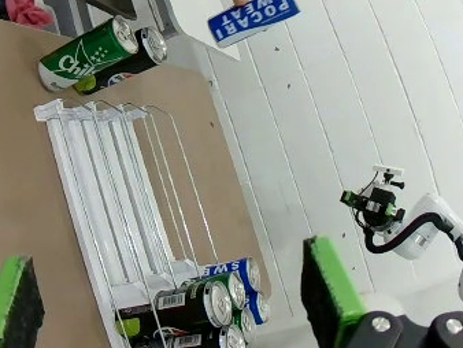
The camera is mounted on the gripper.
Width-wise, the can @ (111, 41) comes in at 5 centimetres.
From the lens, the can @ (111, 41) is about 58 centimetres away.
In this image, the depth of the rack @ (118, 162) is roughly 72 centimetres.
